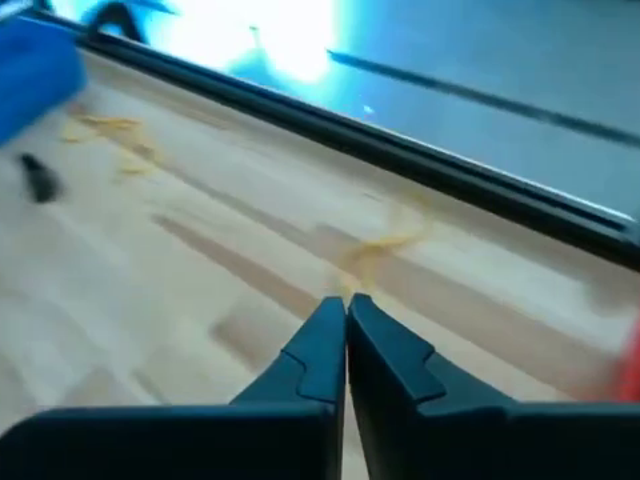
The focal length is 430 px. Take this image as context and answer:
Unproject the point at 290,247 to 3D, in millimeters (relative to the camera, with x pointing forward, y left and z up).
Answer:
(309, 21, -5)

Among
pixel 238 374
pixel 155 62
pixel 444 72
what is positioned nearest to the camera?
pixel 238 374

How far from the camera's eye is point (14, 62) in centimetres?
49.3

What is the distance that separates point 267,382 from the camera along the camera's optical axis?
62mm

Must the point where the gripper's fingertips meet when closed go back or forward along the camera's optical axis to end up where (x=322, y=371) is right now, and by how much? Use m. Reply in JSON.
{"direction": "back", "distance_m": 0.044}

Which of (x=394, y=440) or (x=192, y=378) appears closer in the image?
(x=394, y=440)

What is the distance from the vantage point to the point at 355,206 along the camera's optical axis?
0.326 m

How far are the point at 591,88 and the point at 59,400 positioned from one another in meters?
2.010

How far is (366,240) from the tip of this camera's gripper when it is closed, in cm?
19.7

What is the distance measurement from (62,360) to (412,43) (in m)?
2.128

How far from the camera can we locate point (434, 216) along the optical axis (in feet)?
1.020

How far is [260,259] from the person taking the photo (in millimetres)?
305

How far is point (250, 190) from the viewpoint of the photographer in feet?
1.146

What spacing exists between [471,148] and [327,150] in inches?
52.90

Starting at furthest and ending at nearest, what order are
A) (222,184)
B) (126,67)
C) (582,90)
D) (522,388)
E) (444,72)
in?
(444,72), (582,90), (126,67), (222,184), (522,388)

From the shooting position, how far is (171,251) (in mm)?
318

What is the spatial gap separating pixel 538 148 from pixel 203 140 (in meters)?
1.451

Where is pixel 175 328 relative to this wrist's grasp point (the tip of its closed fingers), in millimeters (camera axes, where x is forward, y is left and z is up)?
(168, 101, -39)

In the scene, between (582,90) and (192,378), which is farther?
(582,90)

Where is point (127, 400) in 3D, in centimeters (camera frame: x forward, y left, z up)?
(25.1, 11.3, -9.4)

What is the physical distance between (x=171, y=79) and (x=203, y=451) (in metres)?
0.494

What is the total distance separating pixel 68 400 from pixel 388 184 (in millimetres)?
260

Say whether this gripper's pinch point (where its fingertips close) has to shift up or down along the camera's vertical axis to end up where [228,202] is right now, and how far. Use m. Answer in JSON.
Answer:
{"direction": "up", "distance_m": 0.049}

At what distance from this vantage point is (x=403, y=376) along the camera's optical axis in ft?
0.214

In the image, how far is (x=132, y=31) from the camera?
0.548 m

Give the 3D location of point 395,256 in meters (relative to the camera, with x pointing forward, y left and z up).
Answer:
(0.294, -0.051, -0.011)
